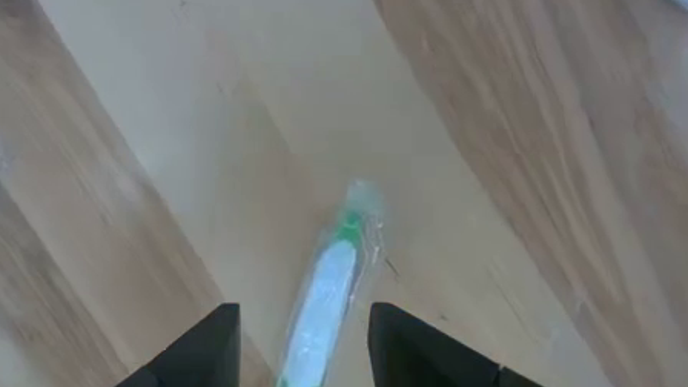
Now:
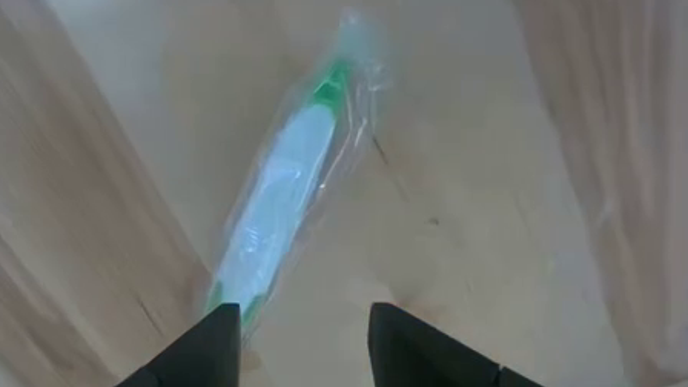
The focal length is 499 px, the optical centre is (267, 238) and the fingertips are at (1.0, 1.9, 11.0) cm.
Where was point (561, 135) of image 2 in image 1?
[524, 242]
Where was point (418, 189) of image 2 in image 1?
[427, 292]
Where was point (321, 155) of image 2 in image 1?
[349, 274]
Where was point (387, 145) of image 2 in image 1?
[396, 262]
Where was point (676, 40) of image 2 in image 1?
[590, 174]
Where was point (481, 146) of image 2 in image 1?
[467, 256]
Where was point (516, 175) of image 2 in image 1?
[499, 276]
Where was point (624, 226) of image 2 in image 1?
[598, 309]
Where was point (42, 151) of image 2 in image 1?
[149, 287]
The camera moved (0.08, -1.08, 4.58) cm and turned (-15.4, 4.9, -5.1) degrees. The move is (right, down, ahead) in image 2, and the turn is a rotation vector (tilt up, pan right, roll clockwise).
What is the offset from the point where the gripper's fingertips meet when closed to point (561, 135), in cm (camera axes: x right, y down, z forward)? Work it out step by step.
Same point in image 1: (524, 242)
Lens distortion: small
With the camera's turn undone = (524, 242) rotated by (15.4, -4.9, 5.1) degrees = (483, 129)
Parallax in x = 483 - 561 = -78 px
Pixels from centre = 483 - 267 = 216 px
Depth = (focal length * move right - pixels from centre * move ahead) / parallax = (499 * 0.08 - 216 * 4.58) / (-78) = (39.92 - 989.28) / (-78) = -949.36 / (-78) = 12.2 cm
Right of the camera = (x - centre x) * depth / focal length = (561 - 267) * 12.2 / 499 = 7.2 cm
Down from the camera = (y - centre y) * depth / focal length = (135 - 238) * 12.2 / 499 = -2.5 cm
Offset = (right, down, depth) - fingertips = (7.2, -2.5, 12.2) - (1.0, 1.9, 11.0) = (6.2, -4.4, 1.2) cm
Between the fingers? no
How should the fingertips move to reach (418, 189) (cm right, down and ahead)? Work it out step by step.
Same point in image 1: (427, 292)
Lens distortion: small
With the camera's turn undone = (427, 292) rotated by (15.4, -4.9, 5.1) degrees = (382, 169)
Parallax in x = 382 - 418 = -36 px
Pixels from centre = 382 - 267 = 115 px
Depth = (focal length * move right - pixels from centre * move ahead) / parallax = (499 * 0.08 - 115 * 4.58) / (-36) = (39.92 - 526.7) / (-36) = -486.78 / (-36) = 13.5 cm
Right of the camera = (x - centre x) * depth / focal length = (418 - 267) * 13.5 / 499 = 4.1 cm
Down from the camera = (y - centre y) * depth / focal length = (189 - 238) * 13.5 / 499 = -1.3 cm
Offset = (right, down, depth) - fingertips = (4.1, -1.3, 13.5) - (1.0, 1.9, 11.0) = (3.1, -3.2, 2.5) cm
Between the fingers? no
